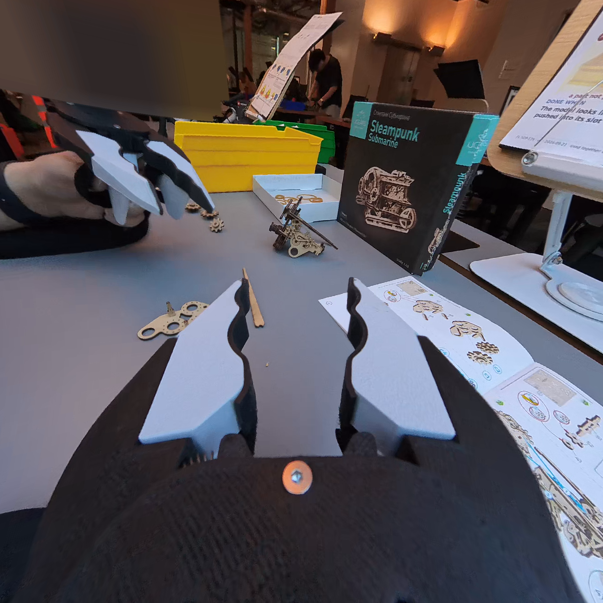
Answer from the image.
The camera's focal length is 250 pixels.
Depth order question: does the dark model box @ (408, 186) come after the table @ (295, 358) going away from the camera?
yes
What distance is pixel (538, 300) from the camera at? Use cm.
about 30.4 cm
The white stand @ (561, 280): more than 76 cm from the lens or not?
no
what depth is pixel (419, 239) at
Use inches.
about 12.2 in
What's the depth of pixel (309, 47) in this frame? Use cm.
about 96.3 cm
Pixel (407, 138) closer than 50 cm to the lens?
yes
